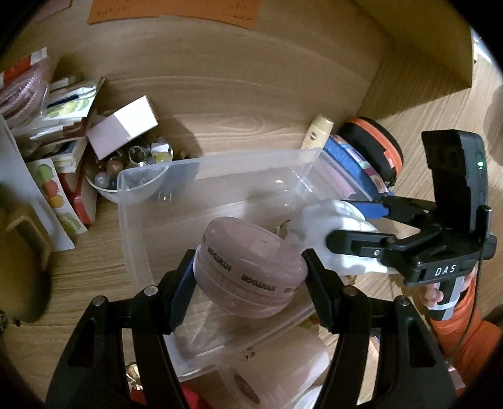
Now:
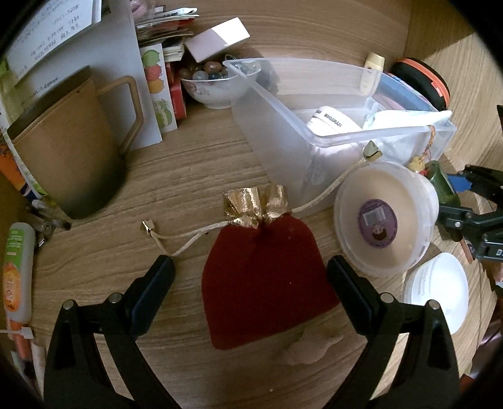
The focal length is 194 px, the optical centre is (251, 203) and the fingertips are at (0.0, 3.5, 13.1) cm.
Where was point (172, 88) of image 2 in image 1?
[74, 199]
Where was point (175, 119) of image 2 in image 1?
[83, 225]
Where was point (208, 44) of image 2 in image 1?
[111, 135]
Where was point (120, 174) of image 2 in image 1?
[46, 287]
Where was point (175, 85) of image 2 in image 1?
[77, 194]
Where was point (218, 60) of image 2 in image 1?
[125, 150]
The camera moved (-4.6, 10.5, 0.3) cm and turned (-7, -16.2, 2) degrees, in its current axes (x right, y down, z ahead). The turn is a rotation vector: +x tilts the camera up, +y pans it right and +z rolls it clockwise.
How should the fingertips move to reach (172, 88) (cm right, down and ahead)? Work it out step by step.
Match in image 1: (74, 199)
Lens distortion: too large to triangulate
Estimated depth: about 16.6 cm
Right of the camera: about -8.3 cm
Down from the camera: about -12.1 cm
Offset = (right, down, depth) - fingertips = (-8.3, -12.1, 16.6) - (0.0, 3.5, 13.1) = (-8.3, -15.6, 3.5) cm
Between the fingers? no
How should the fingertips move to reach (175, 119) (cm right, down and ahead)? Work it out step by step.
Match in image 1: (83, 225)
Lens distortion: too large to triangulate
Estimated depth: about 19.7 cm
Right of the camera: about -8.8 cm
Down from the camera: about -9.7 cm
Offset = (right, down, depth) - fingertips = (-8.8, -9.7, 19.7) - (0.0, 3.5, 13.1) = (-8.8, -13.2, 6.6) cm
Between the fingers? no
